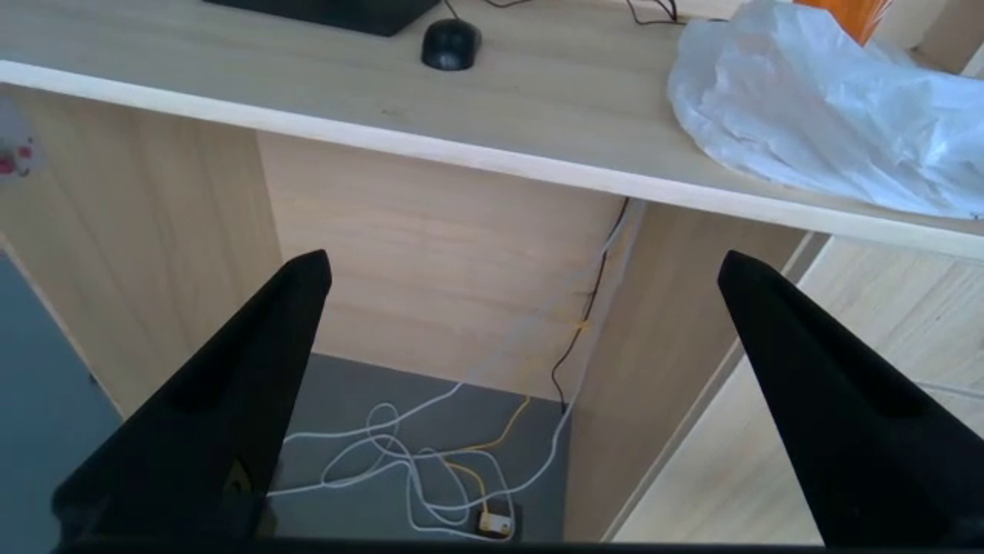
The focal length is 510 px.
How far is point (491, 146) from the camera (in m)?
0.368
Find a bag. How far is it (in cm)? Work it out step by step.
Location: (818, 116)
Opposite edges: (816, 189), (850, 39)
Span in the image = sqrt((850 - 816)^2 + (189 - 39)^2) = 154 px
Physical span ≈ 9.8 cm
Distance = focal length * physical span / span in the image = 510 * 9.8 / 154 = 32.5 cm
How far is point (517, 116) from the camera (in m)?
0.412
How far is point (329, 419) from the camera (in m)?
1.209
